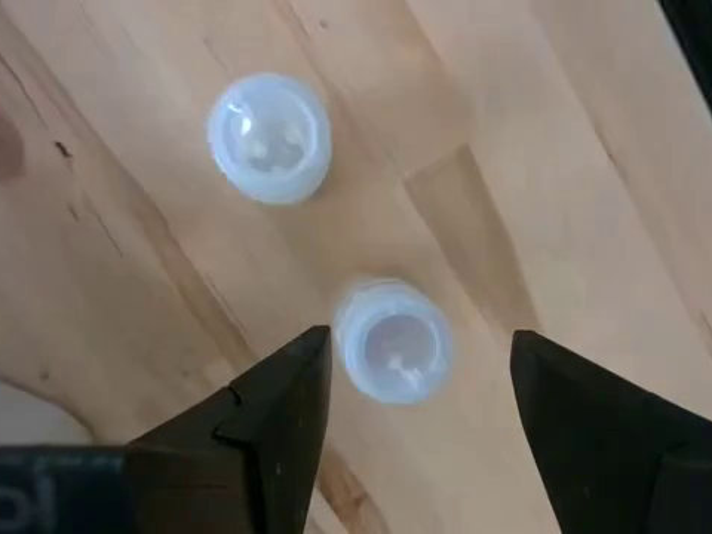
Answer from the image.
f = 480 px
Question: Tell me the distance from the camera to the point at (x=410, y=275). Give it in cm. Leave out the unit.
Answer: 19.3

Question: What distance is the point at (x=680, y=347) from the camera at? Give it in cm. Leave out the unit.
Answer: 20.5

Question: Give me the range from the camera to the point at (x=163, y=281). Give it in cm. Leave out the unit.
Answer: 18.6

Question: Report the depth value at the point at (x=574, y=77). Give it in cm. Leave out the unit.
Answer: 19.3

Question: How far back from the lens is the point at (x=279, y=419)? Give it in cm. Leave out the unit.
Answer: 7.3

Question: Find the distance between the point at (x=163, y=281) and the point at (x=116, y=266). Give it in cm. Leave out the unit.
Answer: 1.8

